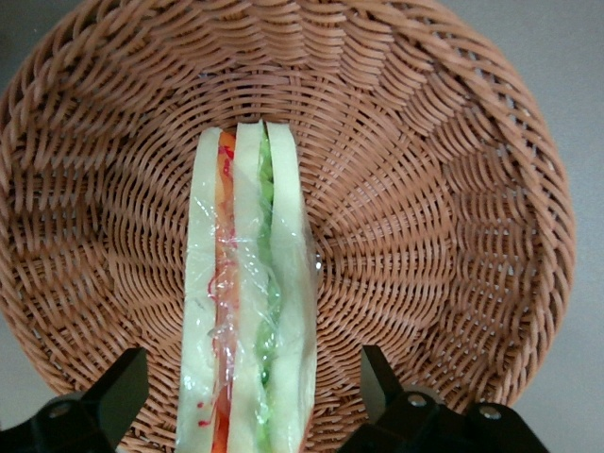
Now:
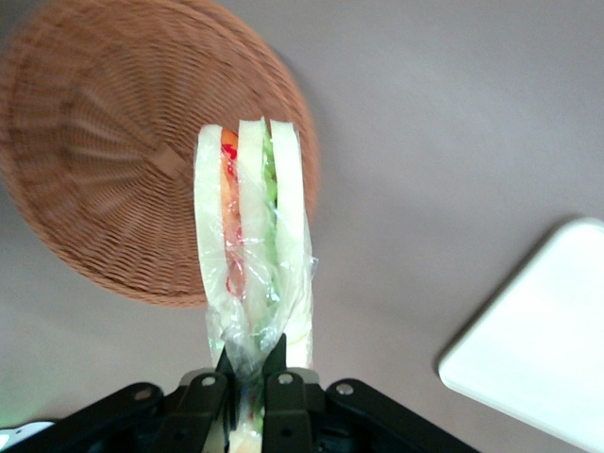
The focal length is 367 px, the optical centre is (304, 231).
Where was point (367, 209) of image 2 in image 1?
[544, 382]
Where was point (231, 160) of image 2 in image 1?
moved
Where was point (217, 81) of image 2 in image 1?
[391, 157]
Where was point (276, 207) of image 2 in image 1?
moved
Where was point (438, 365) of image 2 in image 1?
out of view
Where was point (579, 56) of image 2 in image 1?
out of view
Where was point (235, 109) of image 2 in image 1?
[406, 207]
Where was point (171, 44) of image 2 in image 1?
[334, 81]
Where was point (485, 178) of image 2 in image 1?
out of view
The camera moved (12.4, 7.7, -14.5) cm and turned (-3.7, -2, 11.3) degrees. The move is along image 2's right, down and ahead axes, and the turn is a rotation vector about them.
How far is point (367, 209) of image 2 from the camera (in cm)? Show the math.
In image 1: (544, 382)
Lens distortion: small
With the camera's turn undone = (544, 382) rotated by (3.7, 2, -11.3) degrees = (581, 308)
Disparity in x = 581 - 367 = 214 px
Pixels from centre = 581 - 304 = 277 px
Depth = (focal length * move right - pixels from centre * move ahead) / disparity = (367 * 12.4 - 277 * (-14.5)) / 214 = (4550.8 - (-4016.5)) / 214 = 8567.3 / 214 = 40.0 cm
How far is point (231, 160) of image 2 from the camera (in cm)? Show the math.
In image 1: it moved, so can't triangulate
Estimated depth ≈ 13.9 cm
